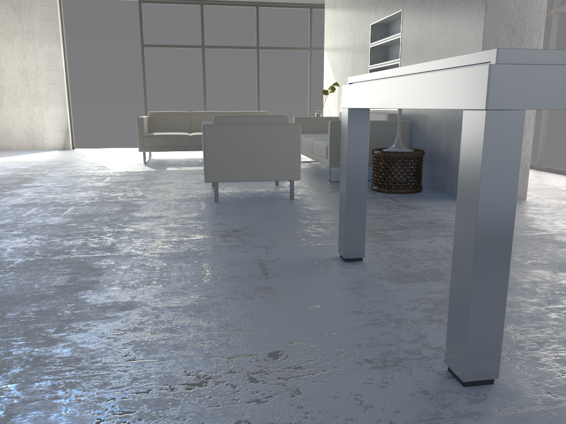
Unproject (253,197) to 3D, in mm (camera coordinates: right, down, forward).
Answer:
(-235, -114, 3968)

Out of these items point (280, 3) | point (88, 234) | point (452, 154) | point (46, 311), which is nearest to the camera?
point (46, 311)

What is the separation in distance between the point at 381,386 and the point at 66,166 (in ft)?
18.7

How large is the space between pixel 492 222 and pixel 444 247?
1421mm

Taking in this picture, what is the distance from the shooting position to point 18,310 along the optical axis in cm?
178

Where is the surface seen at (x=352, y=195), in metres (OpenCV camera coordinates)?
(0.32, -0.08, 2.26)

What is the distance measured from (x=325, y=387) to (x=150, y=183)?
12.5 ft

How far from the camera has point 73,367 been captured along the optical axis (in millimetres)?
1389

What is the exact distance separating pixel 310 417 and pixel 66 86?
8397 millimetres

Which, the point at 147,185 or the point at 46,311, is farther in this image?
the point at 147,185

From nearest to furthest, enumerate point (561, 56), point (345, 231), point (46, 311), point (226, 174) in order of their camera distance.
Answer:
point (561, 56)
point (46, 311)
point (345, 231)
point (226, 174)

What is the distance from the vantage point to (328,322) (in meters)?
1.68

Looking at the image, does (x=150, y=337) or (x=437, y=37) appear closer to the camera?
(x=150, y=337)

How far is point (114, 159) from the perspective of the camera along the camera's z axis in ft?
22.6

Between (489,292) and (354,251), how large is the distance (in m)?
1.10

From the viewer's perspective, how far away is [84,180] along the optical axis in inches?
194

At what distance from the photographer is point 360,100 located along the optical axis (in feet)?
6.56

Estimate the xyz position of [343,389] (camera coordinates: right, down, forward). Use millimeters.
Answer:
(158, 465, 1282)

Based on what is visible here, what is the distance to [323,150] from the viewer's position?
4825 millimetres

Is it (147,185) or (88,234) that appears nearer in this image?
(88,234)

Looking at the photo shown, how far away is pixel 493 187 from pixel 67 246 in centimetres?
218

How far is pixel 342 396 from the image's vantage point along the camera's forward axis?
1.25 meters

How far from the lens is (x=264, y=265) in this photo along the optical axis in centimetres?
228
